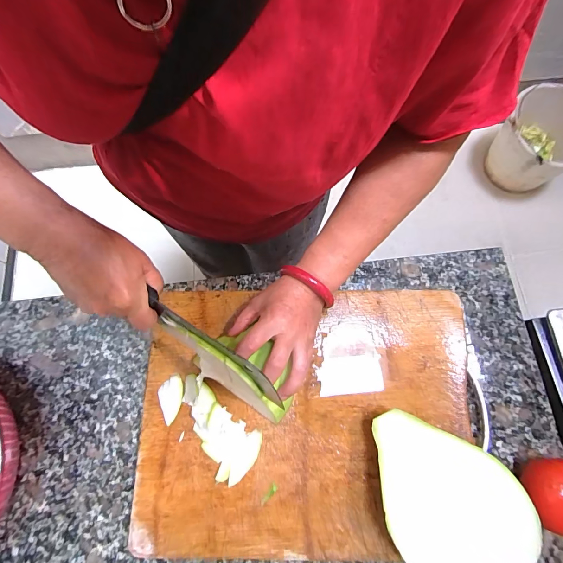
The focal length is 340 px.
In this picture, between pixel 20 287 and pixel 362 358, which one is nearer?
pixel 362 358

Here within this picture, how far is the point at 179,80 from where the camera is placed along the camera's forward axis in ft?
0.674

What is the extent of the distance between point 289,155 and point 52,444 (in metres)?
0.442

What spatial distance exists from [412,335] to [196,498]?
317mm

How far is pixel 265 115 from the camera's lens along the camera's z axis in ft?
0.677

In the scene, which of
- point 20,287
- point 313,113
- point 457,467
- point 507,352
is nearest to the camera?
point 313,113

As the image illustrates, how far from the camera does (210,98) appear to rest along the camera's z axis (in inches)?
8.16

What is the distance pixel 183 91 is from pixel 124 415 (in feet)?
1.246

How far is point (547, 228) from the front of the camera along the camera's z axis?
1.214 m

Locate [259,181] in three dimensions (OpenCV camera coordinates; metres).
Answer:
(-0.017, -0.078, 0.265)

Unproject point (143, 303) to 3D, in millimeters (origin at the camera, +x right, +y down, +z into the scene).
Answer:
(-121, 20, 296)

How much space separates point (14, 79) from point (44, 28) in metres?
0.042

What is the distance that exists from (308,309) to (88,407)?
0.306 meters

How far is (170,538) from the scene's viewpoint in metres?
0.364

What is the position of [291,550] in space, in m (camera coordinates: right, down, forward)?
(0.010, 0.286, 0.356)

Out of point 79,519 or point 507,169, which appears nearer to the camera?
point 79,519

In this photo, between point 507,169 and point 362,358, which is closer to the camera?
point 362,358

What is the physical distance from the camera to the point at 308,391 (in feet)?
1.332

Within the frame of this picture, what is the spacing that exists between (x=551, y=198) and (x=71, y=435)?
1.565 metres

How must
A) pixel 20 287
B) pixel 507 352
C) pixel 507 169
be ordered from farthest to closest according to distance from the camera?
pixel 20 287, pixel 507 169, pixel 507 352

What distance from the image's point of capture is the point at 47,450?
1.351 ft

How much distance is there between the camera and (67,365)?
0.441m

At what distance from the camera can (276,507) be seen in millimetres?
369
